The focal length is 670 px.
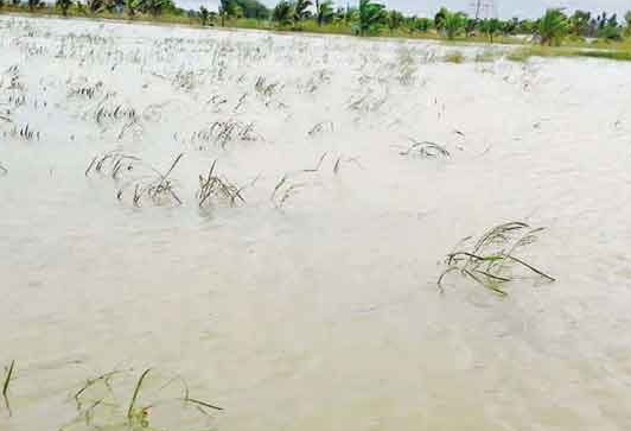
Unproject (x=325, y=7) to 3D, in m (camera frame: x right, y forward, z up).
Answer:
(0.59, 40.48, 12.39)

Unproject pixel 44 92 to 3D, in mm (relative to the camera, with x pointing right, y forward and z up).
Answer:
(-3604, 8962, 1639)

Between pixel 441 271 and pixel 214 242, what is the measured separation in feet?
4.28

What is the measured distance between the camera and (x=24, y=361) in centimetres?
251

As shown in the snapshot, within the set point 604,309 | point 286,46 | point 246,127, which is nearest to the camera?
point 604,309

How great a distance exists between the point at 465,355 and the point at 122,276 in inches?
66.7

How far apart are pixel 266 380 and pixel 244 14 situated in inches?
2070

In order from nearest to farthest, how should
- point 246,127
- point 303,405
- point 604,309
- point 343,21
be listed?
point 303,405 → point 604,309 → point 246,127 → point 343,21

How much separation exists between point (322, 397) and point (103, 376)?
2.56 ft

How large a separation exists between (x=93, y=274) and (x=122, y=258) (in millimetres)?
265

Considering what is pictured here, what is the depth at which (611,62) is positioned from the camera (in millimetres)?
25628

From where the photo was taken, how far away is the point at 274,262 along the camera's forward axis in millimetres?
3667

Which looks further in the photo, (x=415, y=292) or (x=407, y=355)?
(x=415, y=292)

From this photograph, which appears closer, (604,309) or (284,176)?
(604,309)

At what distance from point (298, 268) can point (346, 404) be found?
130 centimetres

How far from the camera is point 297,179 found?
212 inches

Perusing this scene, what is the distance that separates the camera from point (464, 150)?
691 cm

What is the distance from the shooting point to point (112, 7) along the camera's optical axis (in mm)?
50542

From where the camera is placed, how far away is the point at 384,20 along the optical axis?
39902 millimetres

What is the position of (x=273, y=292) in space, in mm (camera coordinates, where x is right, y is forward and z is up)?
(-206, 3290, -377)

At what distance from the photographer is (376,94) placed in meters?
10.7

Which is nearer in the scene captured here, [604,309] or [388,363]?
[388,363]

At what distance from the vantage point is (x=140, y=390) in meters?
2.39
